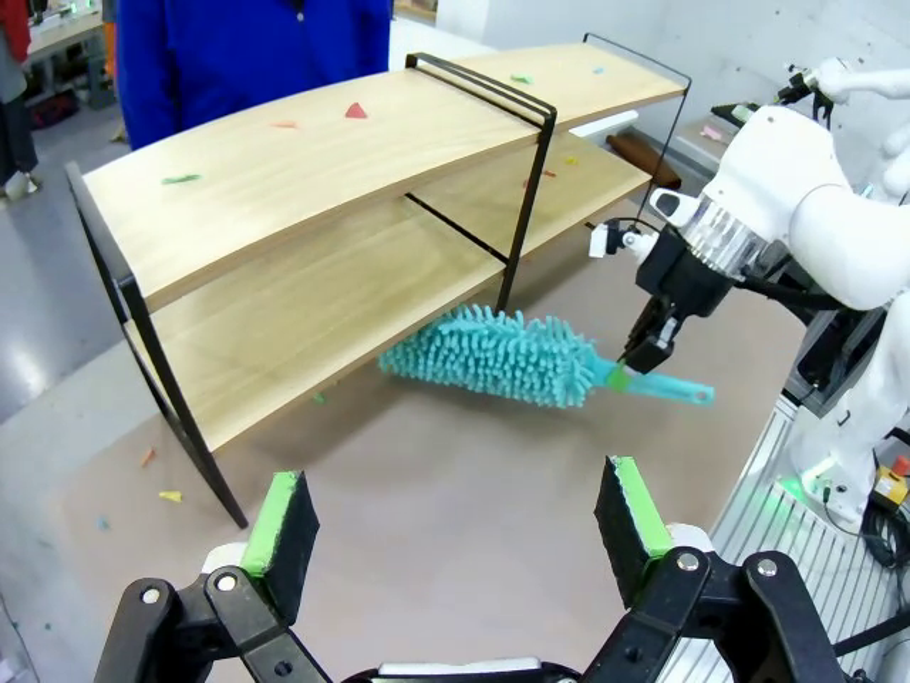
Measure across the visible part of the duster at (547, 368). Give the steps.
Real span ≈ 10.1 cm
Opposite edges: (540, 406), (558, 321)
Span in the image = √((558 - 540)² + (406 - 321)²) = 87 px
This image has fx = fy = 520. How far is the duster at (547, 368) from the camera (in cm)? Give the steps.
Distance = focal length × real span / span in the image = 520 × 10.1 / 87 = 60.4 cm
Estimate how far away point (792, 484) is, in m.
0.791
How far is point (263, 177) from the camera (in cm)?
37.0
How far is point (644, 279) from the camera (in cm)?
48.5
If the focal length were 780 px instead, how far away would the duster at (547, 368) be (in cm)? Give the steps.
Distance = focal length × real span / span in the image = 780 × 10.1 / 87 = 90.6 cm
